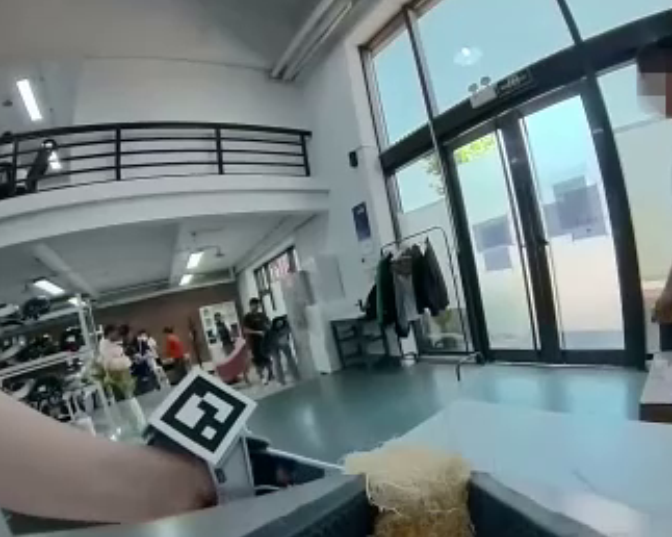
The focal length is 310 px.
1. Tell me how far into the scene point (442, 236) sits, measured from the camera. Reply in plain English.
The camera sees point (442, 236) at a depth of 322 cm.
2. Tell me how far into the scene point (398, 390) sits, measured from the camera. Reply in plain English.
The camera sees point (398, 390) at a depth of 289 cm.
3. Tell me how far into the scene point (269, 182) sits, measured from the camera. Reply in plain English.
The camera sees point (269, 182) at a depth of 432 cm.
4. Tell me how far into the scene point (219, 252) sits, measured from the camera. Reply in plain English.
The camera sees point (219, 252) at a depth of 590 cm.
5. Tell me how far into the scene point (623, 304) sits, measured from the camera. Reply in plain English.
The camera sees point (623, 304) at a depth of 175 cm.
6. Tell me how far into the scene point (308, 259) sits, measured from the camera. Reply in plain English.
The camera sees point (308, 259) at a depth of 486 cm.
